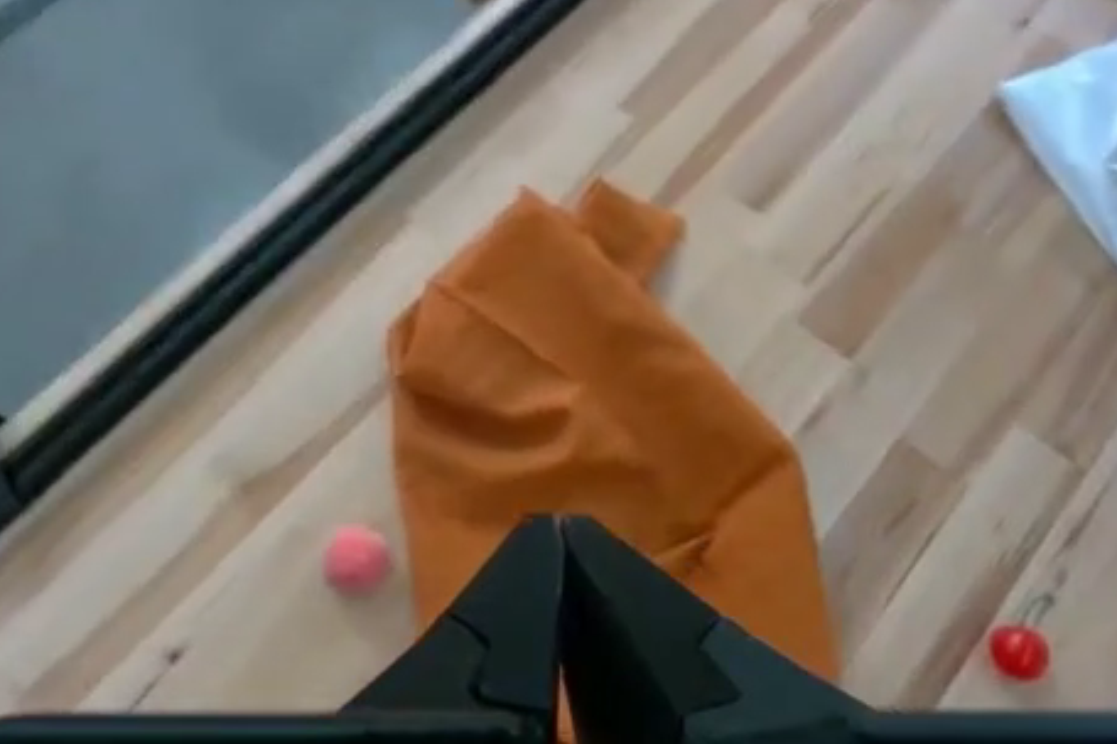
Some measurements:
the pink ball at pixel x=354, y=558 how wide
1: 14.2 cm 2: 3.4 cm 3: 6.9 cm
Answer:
2
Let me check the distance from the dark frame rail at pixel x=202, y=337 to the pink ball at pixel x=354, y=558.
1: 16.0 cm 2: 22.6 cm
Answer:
1
